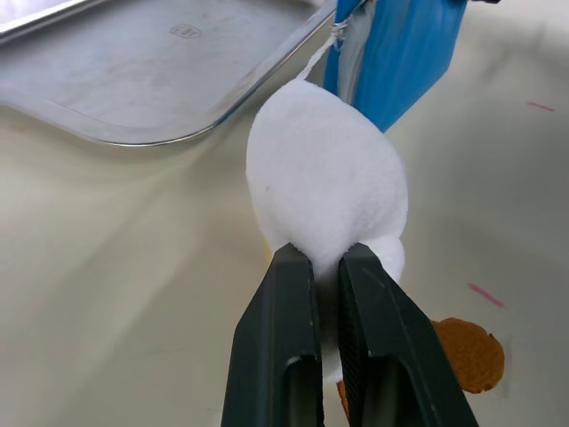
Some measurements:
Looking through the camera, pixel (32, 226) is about 0.14 m away.
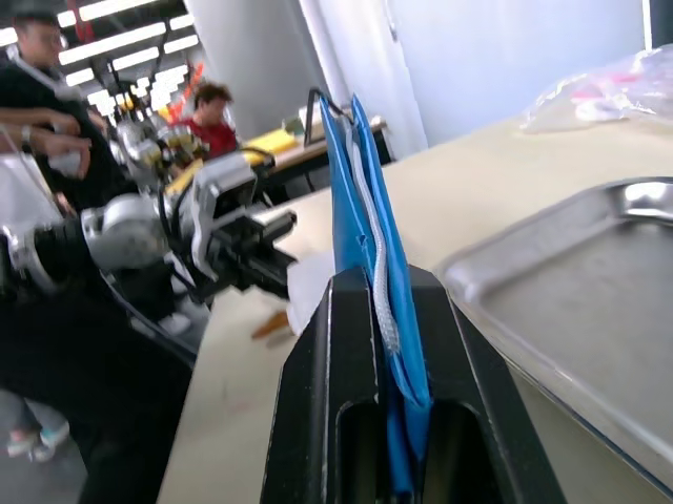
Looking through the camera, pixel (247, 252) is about 0.33 m away.
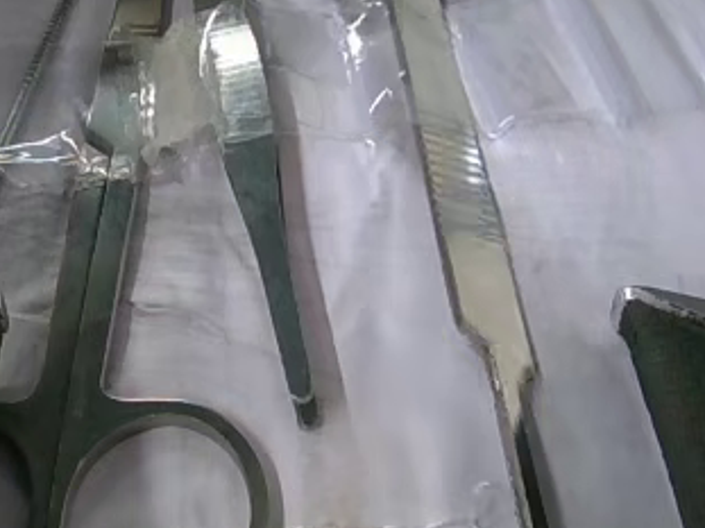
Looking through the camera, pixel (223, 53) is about 0.13 m away.
